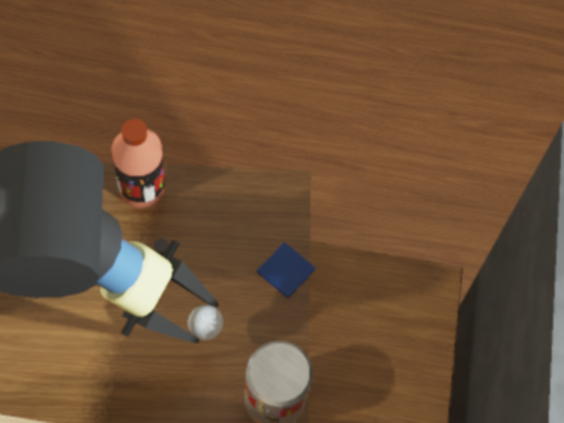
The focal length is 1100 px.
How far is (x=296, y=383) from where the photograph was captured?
1.235m

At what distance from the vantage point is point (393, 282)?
140.9cm

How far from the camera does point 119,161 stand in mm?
1337

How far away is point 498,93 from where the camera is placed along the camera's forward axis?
253.8 centimetres

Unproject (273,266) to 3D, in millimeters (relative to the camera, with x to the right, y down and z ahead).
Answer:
(-10, 69, 1403)

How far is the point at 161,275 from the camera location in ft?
3.824

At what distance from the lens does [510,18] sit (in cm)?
263.0

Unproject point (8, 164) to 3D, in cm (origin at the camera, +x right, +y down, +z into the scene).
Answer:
(-25.0, -4.4, 101.8)

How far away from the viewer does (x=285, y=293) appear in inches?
54.68

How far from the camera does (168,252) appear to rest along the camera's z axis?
1.196 metres

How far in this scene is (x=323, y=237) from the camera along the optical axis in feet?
7.751

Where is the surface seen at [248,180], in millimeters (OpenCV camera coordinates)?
(-44, -41, 1459)
